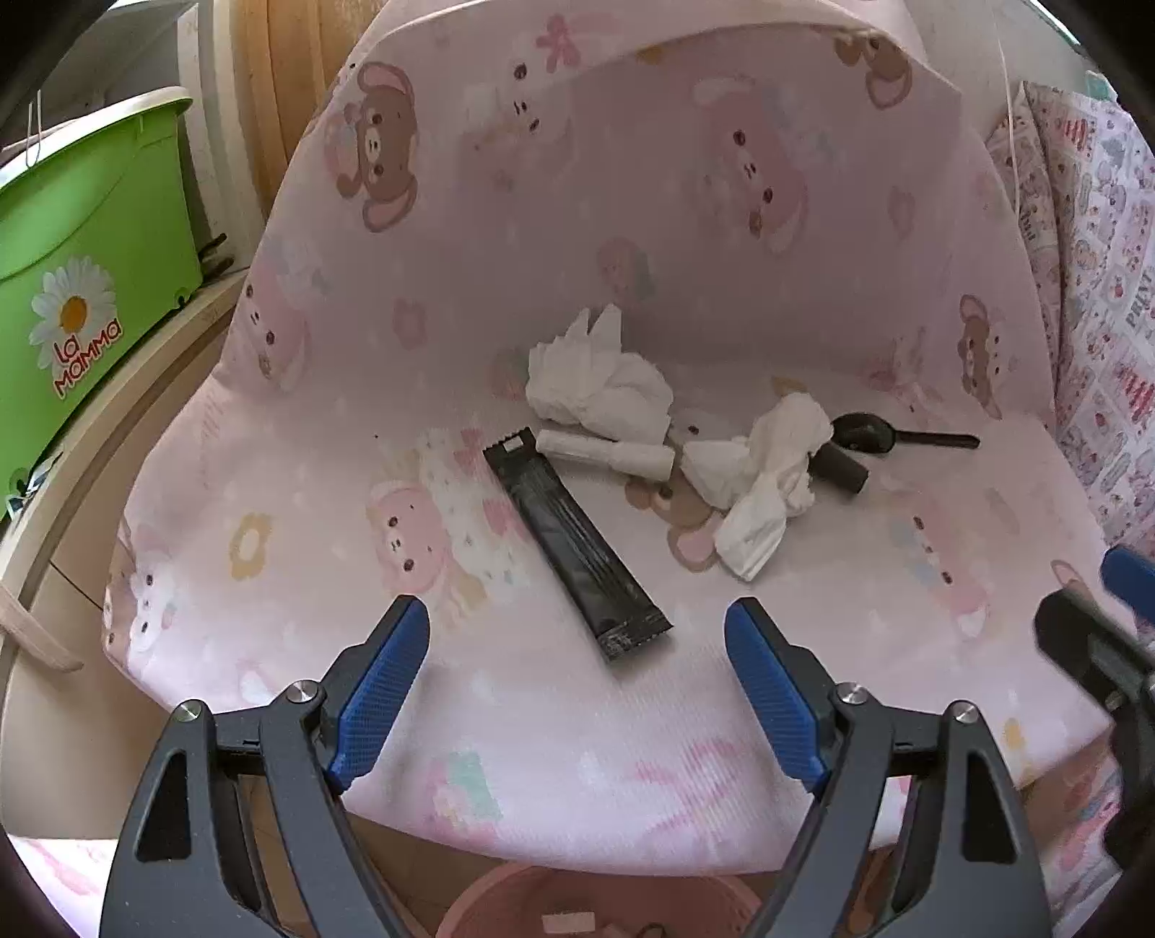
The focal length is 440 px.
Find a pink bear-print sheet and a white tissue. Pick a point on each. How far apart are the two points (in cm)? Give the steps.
Pink bear-print sheet: pixel (787, 206), depth ≈ 15.5 cm
White tissue: pixel (583, 379), depth ≈ 18.6 cm
Gap in the image plane ≈ 12.3 cm
Depth gap = 18.6 - 15.5 = 3.1 cm
Total distance = √(gap in the image plane² + depth gap²) = √(12.3² + 3.1²) = 12.7 cm
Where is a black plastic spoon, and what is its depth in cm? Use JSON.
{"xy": [856, 431], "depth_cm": 18.0}
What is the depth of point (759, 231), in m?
0.17
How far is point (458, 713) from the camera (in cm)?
11.1
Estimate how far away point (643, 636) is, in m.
0.12
